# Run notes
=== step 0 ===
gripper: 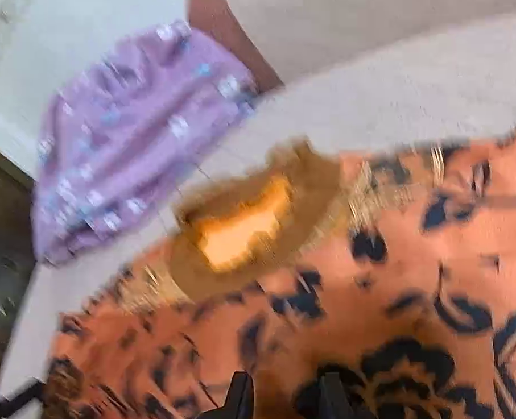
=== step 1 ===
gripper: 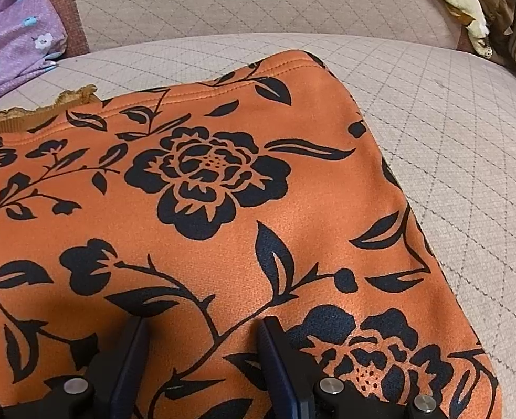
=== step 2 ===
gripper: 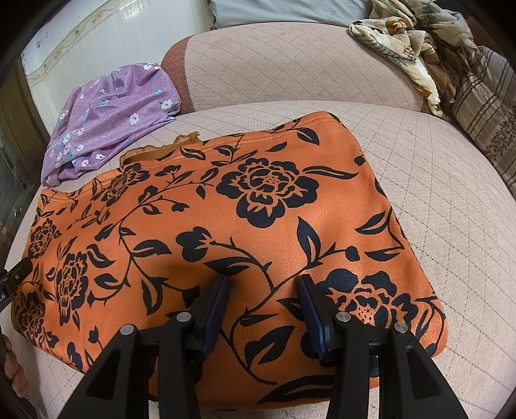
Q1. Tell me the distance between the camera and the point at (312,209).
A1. Approx. 5in

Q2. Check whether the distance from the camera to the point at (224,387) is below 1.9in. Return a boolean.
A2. False

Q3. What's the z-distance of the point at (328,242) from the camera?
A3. Approx. 5in

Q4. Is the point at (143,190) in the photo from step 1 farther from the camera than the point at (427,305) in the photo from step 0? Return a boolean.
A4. True

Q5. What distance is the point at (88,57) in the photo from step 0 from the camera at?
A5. Approx. 31in

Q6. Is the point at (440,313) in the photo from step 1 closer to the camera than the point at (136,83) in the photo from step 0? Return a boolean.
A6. True

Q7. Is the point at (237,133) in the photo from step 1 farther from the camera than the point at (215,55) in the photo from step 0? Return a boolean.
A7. False

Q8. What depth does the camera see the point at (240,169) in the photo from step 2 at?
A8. Approx. 7in

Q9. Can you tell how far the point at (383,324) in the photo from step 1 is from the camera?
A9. Approx. 5in

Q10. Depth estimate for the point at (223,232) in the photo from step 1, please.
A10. Approx. 5in

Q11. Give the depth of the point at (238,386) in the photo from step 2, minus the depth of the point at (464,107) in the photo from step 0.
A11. -5in

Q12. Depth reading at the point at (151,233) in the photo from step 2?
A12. Approx. 5in

